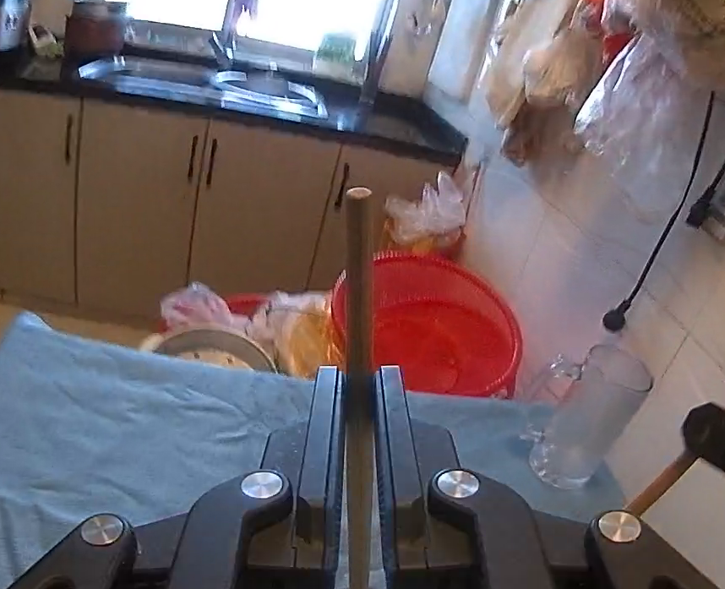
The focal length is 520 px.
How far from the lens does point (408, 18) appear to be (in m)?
1.615

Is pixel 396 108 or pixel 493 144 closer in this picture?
pixel 493 144

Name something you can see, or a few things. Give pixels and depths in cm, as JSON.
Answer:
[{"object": "worktop", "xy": [69, 446], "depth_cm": 39.1}, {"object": "plain pale wooden chopstick", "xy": [361, 362], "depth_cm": 11.3}]

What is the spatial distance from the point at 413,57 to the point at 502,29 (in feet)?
2.206

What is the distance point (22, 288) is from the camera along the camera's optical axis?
1.443 meters

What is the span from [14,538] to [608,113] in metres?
0.795

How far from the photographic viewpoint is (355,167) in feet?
4.560

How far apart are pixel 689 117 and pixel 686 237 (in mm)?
166

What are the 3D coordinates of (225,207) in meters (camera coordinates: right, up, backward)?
(-0.383, 0.239, -1.400)

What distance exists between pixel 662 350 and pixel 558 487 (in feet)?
0.882

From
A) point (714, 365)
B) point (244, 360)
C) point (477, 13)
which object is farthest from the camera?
point (477, 13)

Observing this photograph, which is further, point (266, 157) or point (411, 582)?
point (266, 157)

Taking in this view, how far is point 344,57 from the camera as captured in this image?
1.742 metres

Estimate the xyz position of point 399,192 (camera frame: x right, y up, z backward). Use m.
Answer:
(0.104, 0.287, -1.443)

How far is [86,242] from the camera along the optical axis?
139.4 cm

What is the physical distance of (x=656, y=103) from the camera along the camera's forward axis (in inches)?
23.42

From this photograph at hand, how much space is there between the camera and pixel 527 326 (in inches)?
38.87

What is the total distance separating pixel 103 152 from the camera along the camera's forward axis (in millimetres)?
1257
